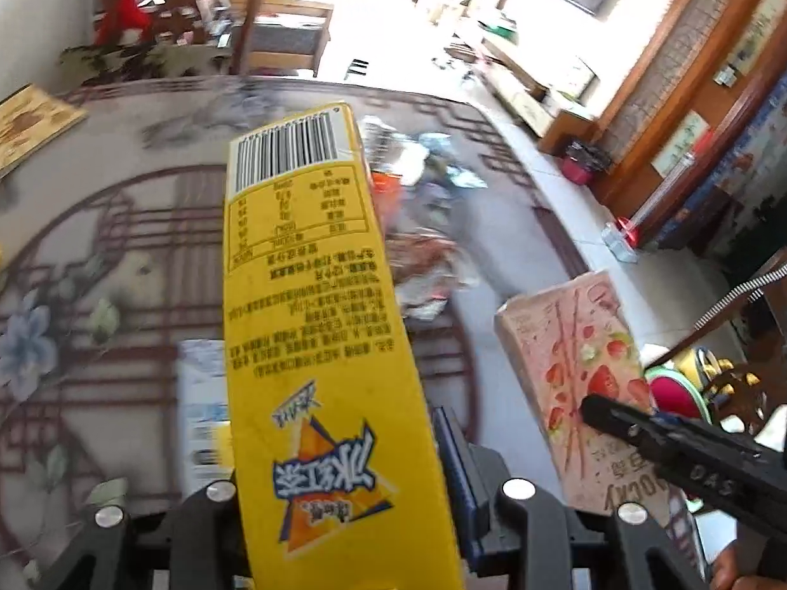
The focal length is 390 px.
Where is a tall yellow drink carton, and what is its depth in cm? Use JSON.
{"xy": [324, 377], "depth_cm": 7.8}
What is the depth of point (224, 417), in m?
0.208
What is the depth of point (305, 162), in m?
0.101
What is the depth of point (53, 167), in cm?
31.4
